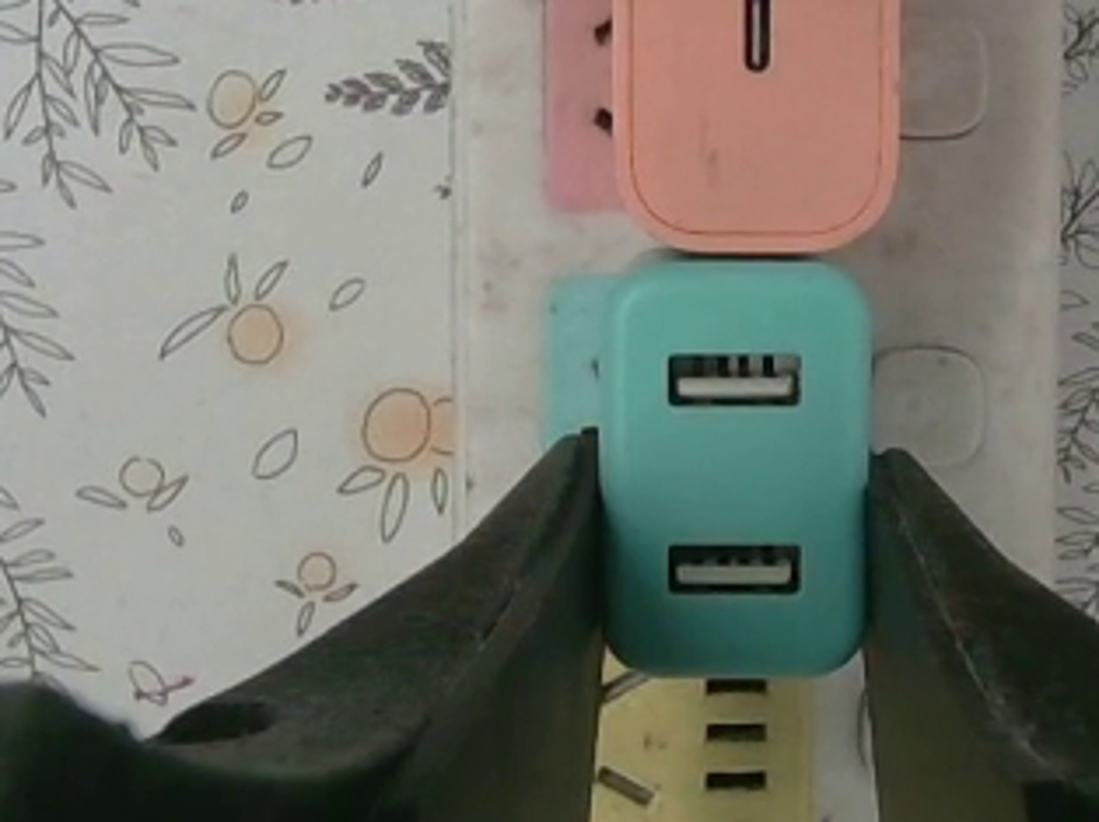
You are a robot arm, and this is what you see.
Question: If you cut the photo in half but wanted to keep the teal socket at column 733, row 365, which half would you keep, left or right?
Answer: Right.

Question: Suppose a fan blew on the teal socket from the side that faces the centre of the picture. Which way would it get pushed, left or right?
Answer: Right.

